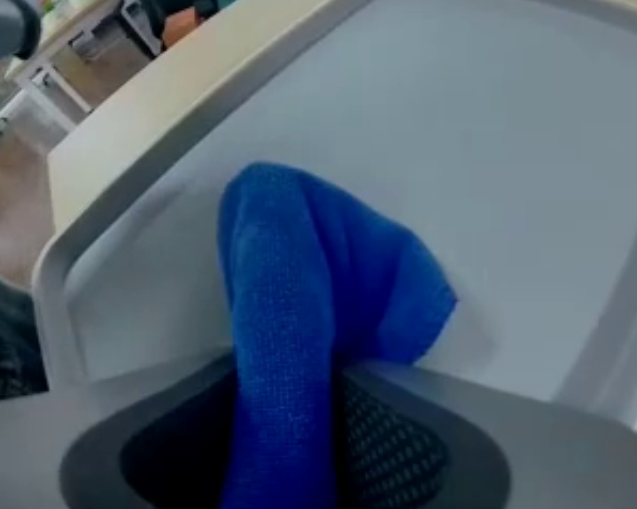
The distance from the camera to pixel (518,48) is 155 millimetres.
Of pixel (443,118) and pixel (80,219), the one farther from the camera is pixel (80,219).
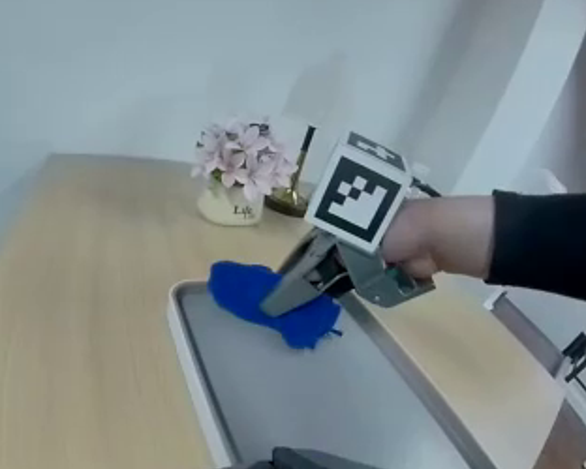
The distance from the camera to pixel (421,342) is 421 millimetres.
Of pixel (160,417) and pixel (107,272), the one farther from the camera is pixel (107,272).
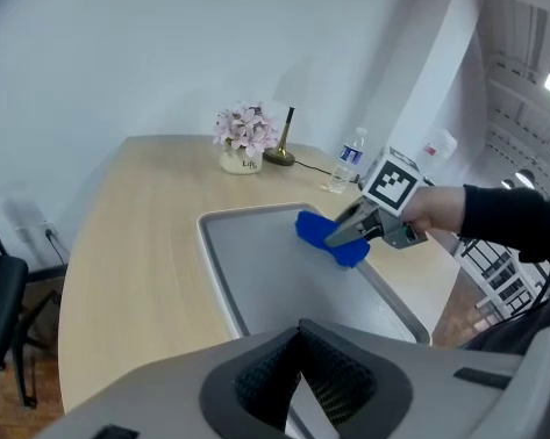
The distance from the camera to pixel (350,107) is 977 millimetres.
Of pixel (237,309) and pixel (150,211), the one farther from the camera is pixel (150,211).
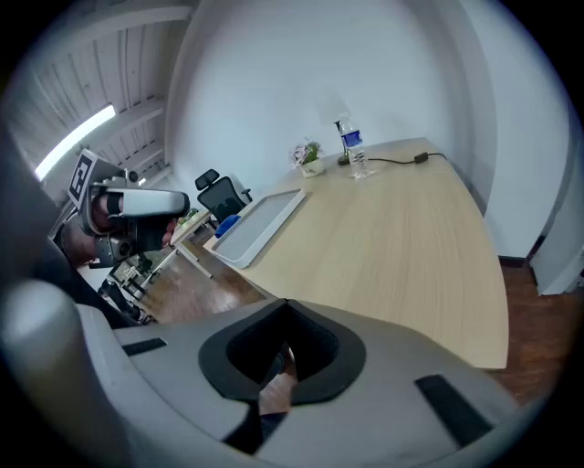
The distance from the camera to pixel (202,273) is 2191 millimetres.
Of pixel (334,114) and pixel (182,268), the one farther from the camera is pixel (182,268).
